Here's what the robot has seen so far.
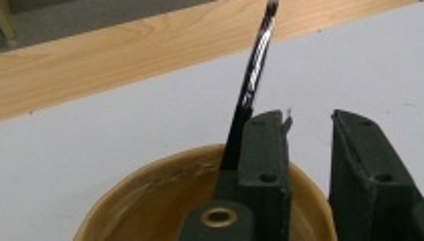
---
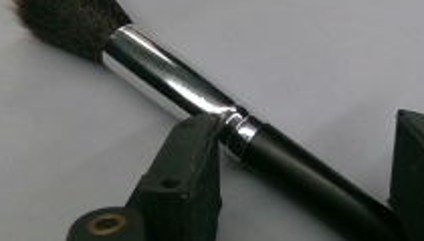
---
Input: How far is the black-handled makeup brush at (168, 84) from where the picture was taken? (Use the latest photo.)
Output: 11.2 cm
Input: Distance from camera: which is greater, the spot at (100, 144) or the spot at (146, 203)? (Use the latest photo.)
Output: the spot at (100, 144)
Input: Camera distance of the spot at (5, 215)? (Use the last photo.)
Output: 11.0 cm
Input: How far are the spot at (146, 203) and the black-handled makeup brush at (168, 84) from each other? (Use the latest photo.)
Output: 4.9 cm
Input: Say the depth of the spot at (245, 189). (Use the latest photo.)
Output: 10.9 cm
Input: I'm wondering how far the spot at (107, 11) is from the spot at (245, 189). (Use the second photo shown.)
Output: 5.9 cm
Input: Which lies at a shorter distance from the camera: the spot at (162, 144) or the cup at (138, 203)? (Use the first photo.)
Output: the cup at (138, 203)
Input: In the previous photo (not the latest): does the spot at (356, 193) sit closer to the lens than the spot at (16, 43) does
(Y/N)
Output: Y
